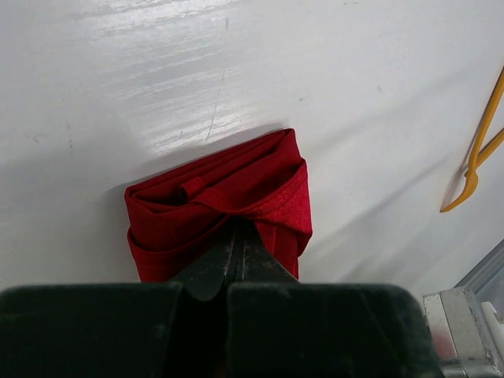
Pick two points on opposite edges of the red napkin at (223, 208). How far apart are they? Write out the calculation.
Actual span: about 7.9 cm
Opposite edges: (129, 216), (309, 201)
Apparent span = sqrt((309 - 129)^2 + (216 - 201)^2) = 181 px
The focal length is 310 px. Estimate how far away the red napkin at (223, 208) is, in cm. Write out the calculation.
Depth = focal length * actual span / apparent span = 310 * 7.9 / 181 = 13.5 cm
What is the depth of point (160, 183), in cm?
12.1
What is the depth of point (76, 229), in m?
0.113
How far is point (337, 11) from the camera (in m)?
0.143
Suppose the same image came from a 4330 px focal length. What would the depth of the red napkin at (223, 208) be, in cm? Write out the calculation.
Depth = focal length * actual span / apparent span = 4330 * 7.9 / 181 = 189.0 cm
